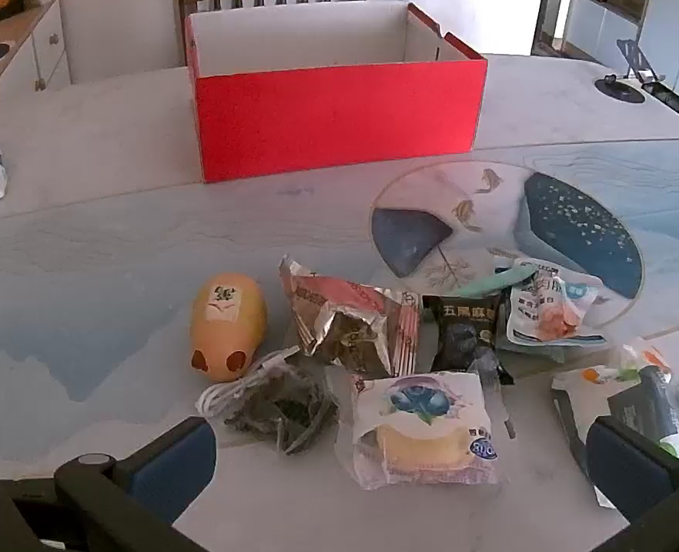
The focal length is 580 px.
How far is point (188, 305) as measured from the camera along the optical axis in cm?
41.3

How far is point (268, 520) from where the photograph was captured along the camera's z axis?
11.42 inches

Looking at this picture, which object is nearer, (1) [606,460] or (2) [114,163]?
(1) [606,460]

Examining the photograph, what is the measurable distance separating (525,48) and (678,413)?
152.4cm

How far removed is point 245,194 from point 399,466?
31.5 cm

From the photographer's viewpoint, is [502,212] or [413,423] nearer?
[413,423]

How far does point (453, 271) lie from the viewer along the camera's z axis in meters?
0.448

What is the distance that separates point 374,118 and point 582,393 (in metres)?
0.321

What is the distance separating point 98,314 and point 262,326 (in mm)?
136

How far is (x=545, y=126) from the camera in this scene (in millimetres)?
656

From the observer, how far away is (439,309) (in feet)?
1.224

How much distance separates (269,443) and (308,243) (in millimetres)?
189

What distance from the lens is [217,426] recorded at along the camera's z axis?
0.333 m

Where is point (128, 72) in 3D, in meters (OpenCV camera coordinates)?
(-0.538, -0.506, 1.322)

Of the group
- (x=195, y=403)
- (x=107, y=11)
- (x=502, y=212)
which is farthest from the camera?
(x=107, y=11)

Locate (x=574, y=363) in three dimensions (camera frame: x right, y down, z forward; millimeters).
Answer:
(162, 61, 373)

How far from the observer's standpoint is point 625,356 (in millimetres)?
316

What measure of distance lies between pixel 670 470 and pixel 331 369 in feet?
0.872

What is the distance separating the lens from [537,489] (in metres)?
0.303

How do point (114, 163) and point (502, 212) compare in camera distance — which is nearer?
point (502, 212)

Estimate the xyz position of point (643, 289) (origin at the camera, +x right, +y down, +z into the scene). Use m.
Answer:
(0.256, 0.011, 0.439)

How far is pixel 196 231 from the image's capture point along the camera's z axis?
47.7cm

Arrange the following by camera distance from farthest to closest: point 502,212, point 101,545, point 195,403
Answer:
point 502,212 > point 195,403 > point 101,545
